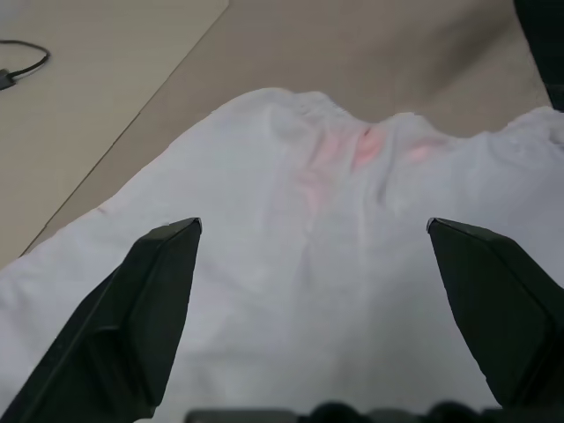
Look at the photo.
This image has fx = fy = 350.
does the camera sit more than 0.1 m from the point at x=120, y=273 No
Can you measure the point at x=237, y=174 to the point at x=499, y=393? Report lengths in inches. 8.3 in
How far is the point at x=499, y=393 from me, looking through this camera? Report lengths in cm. 7.2 cm
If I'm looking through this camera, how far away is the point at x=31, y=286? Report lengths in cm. 21.6 cm
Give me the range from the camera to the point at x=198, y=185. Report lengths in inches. 10.1 in
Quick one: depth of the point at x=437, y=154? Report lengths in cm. 23.8 cm
